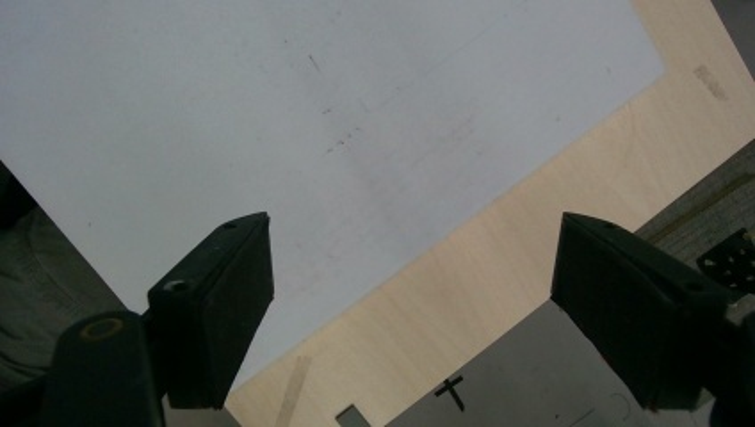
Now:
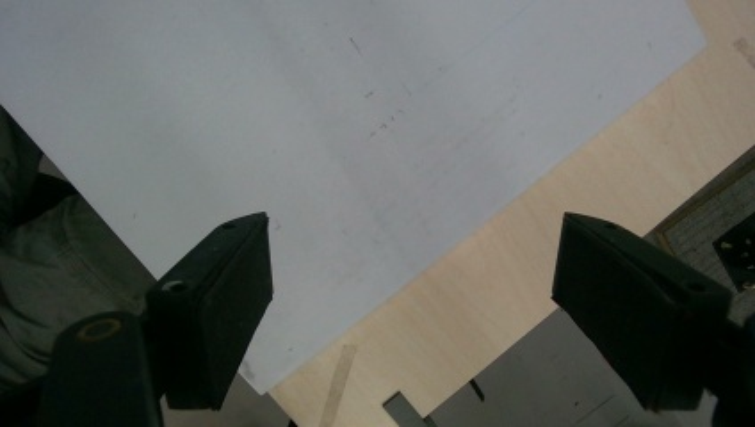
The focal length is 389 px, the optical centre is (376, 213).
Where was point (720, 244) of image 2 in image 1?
[703, 261]
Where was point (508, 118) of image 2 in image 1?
[466, 138]
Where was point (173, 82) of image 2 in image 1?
[132, 94]
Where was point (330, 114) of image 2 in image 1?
[288, 130]
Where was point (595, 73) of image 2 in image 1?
[554, 96]
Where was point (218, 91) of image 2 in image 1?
[177, 104]
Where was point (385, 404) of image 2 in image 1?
[338, 417]
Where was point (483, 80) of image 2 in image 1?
[441, 100]
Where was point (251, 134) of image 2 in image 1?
[209, 147]
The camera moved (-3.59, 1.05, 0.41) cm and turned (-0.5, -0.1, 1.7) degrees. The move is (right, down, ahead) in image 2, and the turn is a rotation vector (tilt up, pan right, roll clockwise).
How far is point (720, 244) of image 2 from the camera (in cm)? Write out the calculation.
In image 1: (703, 261)
Lens distortion: small
Corrected for the turn = (703, 261) rotated by (0.5, 0.1, -1.7) degrees = (705, 248)
Disparity in x = 705 − 720 = -15 px
Pixels from centre = 705 − 376 = 329 px
Depth = (focal length × move right − pixels from centre × move ahead) ÷ disparity = (389 × (-3.59) − 329 × 0.41) ÷ (-15) = (-1396.51 − 134.89) ÷ (-15) = -1531.4 ÷ (-15) = 102.1 cm
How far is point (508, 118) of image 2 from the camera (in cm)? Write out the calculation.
In image 1: (466, 138)
Lens distortion: small
Corrected for the turn = (466, 138) rotated by (0.5, 0.1, -1.7) degrees = (465, 132)
Disparity in x = 465 − 508 = -43 px
Pixels from centre = 465 − 376 = 89 px
Depth = (focal length × move right − pixels from centre × move ahead) ÷ disparity = (389 × (-3.59) − 89 × 0.41) ÷ (-43) = (-1396.51 − 36.49) ÷ (-43) = -1433 ÷ (-43) = 33.3 cm
